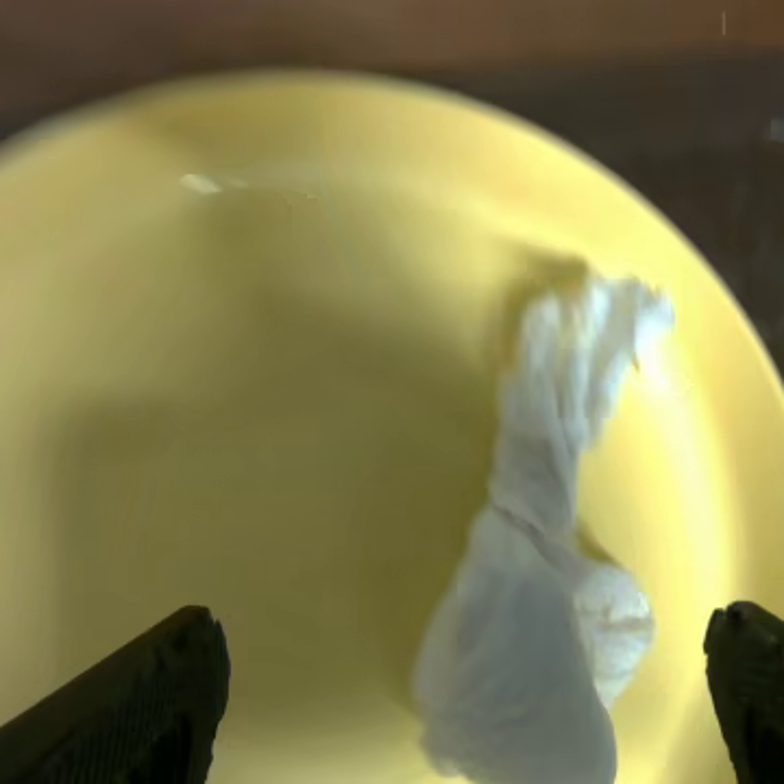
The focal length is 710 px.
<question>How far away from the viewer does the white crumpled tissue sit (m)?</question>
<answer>0.132</answer>
